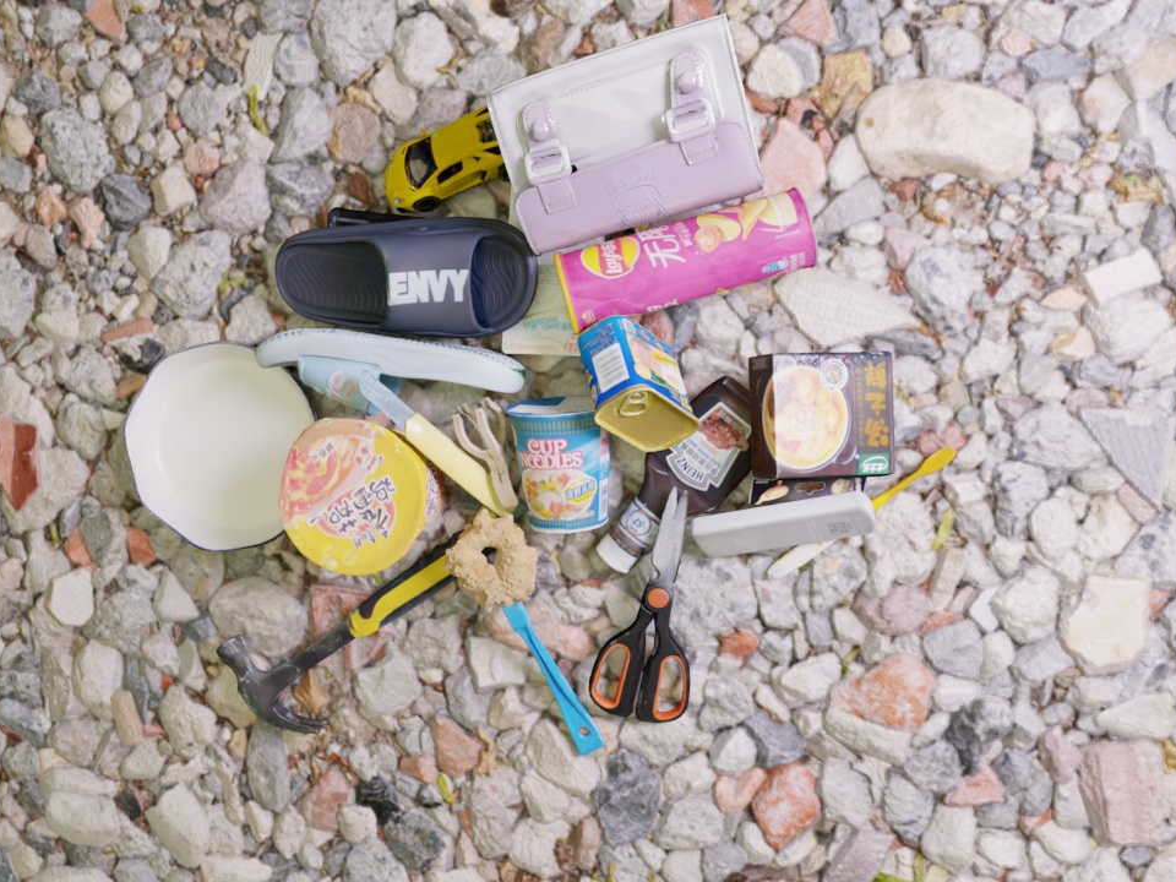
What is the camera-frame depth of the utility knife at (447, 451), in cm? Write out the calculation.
Edge pixels: (358, 372), (518, 504)
Actual span across the view ≈ 18.4 cm
Apparent span = √((518 − 358)² + (504 − 372)²) = 207 px
Focal length ≈ 1120 px
Depth = focal length × actual span ÷ apparent span = 1120 × 18.4 ÷ 207 = 99.6 cm
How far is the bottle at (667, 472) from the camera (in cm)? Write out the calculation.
Edge pixels: (747, 390), (605, 561)
Actual span across the view ≈ 19.7 cm
Apparent span = √((747 − 605)² + (561 − 390)²) = 222 px
Depth = focal length × actual span ÷ apparent span = 1120 × 19.7 ÷ 222 = 99.4 cm
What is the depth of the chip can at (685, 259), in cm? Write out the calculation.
Edge pixels: (563, 296), (812, 226)
Actual span across the view ≈ 21.8 cm
Apparent span = √((812 − 563)² + (296 − 226)²) = 259 px
Depth = focal length × actual span ÷ apparent span = 1120 × 21.8 ÷ 259 = 94.3 cm
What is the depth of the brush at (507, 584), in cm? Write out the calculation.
Edge pixels: (457, 538), (604, 744)
Actual span across the view ≈ 23.2 cm
Apparent span = √((604 − 457)² + (744 − 538)²) = 253 px
Depth = focal length × actual span ÷ apparent span = 1120 × 23.2 ÷ 253 = 102.7 cm
